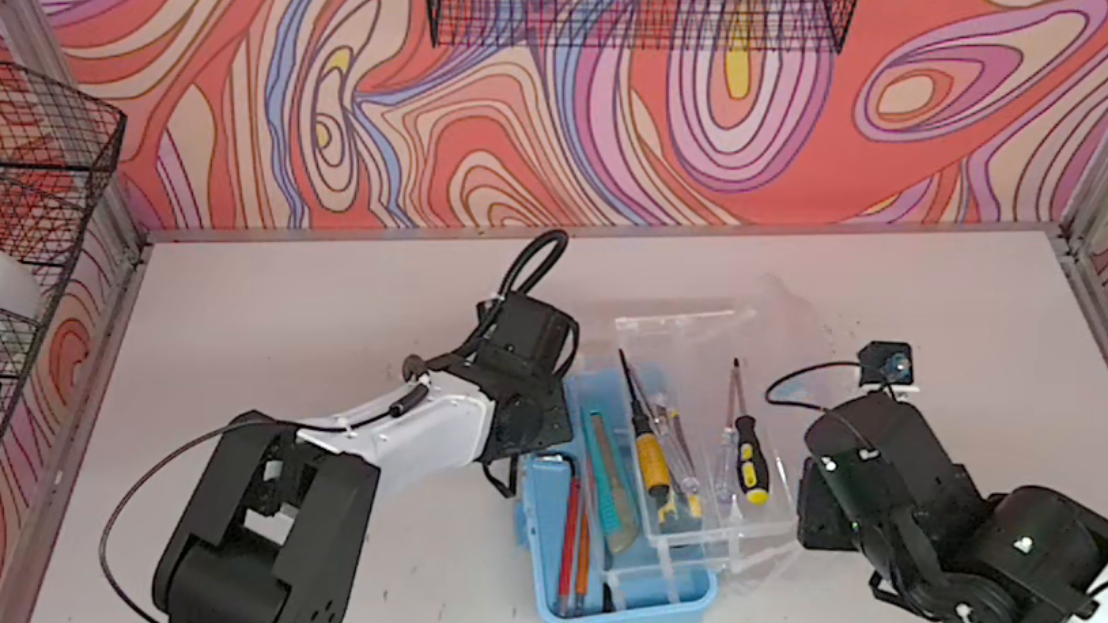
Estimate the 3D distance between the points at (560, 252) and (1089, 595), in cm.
52.0
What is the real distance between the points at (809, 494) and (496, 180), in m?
0.660
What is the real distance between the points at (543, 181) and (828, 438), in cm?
71.1
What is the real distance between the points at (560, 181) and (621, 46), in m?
0.194
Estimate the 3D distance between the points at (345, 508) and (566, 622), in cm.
36.6
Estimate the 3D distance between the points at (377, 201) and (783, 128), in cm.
50.4
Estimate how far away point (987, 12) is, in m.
1.064
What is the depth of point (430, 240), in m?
1.274
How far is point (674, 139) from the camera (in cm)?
119.1
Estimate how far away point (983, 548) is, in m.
0.535
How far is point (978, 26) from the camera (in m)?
1.079
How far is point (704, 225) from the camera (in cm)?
128.2
